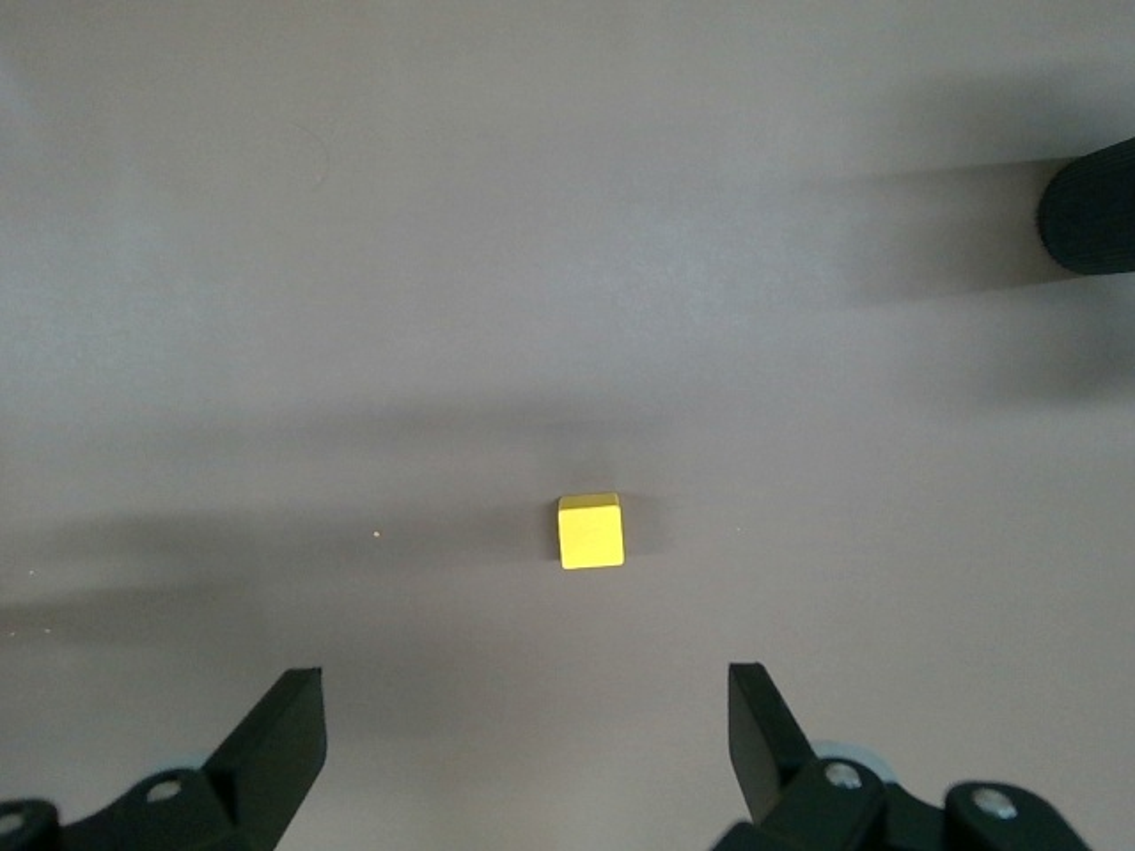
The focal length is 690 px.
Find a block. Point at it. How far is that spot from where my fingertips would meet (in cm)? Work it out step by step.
Where the fingertips would meet: at (526, 678), depth ≈ 16.4 cm
Block: at (591, 529), depth ≈ 54.7 cm
Ahead = object depth − fingertip depth = 54.7 − 16.4 = 38.3 cm
Right of the fingertips ≈ 2.6 cm
Down from the fingertips ≈ 2.0 cm
Total distance = √(ahead² + right² + down²) = √(38.3² + 2.6² + 2.0²) = 38.4 cm
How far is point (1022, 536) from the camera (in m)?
0.582
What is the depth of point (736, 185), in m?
0.548
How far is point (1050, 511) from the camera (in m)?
0.579
